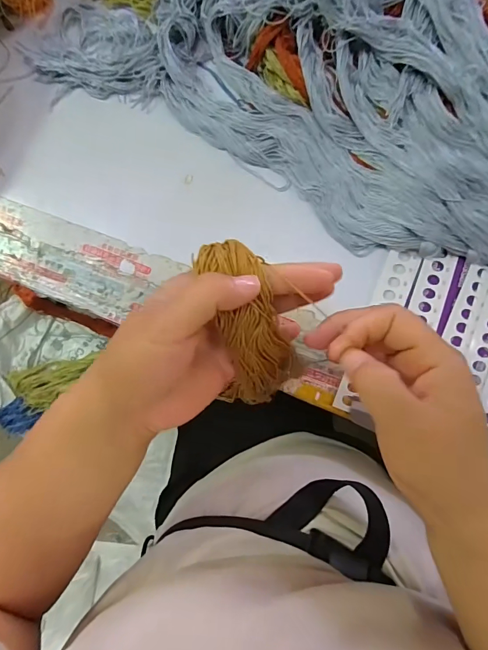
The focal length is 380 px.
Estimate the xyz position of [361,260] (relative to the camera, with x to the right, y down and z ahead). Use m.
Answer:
(0.114, -0.062, 0.369)

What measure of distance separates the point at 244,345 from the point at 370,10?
33.9 centimetres

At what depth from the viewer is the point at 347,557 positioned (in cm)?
29.3

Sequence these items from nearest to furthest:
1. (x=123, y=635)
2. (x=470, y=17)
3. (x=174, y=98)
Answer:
(x=123, y=635), (x=470, y=17), (x=174, y=98)

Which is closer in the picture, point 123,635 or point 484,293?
point 123,635

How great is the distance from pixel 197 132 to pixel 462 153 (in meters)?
0.252

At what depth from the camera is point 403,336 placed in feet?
0.687

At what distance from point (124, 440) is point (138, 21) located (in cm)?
41.9

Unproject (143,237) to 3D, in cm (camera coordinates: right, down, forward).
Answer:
(-10.7, -9.2, 40.2)

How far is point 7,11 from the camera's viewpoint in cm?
43.0

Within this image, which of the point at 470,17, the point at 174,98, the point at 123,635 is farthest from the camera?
the point at 174,98

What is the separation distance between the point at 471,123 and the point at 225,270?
11.31 inches

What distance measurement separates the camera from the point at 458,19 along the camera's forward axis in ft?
1.094

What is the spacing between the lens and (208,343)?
0.795ft

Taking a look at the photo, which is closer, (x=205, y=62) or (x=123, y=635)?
(x=123, y=635)

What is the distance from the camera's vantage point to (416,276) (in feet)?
1.185

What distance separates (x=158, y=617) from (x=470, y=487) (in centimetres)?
17.6

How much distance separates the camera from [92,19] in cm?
42.1

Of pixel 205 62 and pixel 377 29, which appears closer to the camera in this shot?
pixel 377 29

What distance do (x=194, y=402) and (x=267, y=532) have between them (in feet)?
0.472

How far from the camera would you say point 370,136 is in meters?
0.361

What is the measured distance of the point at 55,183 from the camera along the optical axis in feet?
1.379

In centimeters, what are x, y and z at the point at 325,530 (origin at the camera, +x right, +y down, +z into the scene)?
(6.6, 16.7, 30.6)
